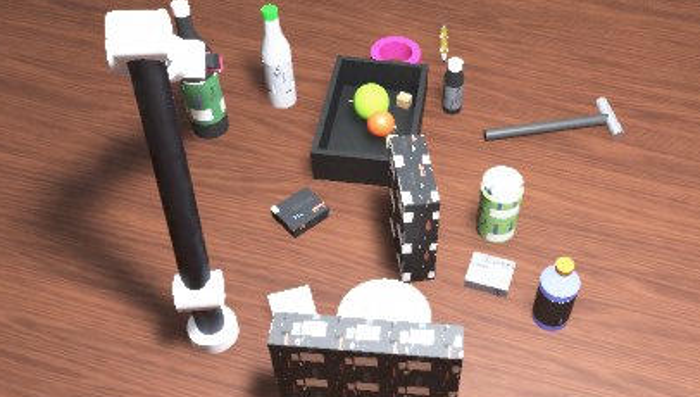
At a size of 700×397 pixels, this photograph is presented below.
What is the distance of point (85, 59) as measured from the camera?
1836mm

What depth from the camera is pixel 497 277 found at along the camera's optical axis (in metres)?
1.354

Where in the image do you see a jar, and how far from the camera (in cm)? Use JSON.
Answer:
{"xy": [499, 204], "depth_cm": 134.6}

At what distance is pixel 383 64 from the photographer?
168.1cm

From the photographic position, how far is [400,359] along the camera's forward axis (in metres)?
1.087

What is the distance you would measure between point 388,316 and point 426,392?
8.19 inches

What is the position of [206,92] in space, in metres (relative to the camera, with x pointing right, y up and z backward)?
(-0.280, 0.207, -1.562)

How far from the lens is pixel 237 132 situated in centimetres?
166.3

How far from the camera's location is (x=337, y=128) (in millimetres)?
1655

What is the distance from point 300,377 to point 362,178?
497 mm

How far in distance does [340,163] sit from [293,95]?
0.861 feet

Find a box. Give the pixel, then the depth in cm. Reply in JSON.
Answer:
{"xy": [490, 275], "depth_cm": 135.7}

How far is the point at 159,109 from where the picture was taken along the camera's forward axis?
3.411 feet

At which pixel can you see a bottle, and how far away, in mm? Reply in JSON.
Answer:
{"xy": [276, 61], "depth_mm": 1611}

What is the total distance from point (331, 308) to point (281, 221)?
0.212 m

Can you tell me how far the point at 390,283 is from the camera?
1330 mm

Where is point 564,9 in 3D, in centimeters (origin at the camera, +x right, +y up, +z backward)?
(54.4, 47.8, -191.7)
